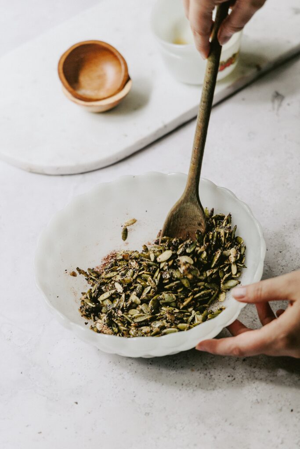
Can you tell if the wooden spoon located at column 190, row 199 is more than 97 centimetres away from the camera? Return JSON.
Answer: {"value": false}
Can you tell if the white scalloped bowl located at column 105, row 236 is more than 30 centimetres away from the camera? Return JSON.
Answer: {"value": true}
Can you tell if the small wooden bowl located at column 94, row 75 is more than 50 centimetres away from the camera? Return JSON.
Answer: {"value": true}
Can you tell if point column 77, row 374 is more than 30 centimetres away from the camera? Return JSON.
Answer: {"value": true}
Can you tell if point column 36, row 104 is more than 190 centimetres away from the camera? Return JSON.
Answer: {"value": false}
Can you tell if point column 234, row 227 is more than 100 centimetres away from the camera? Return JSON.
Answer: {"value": false}
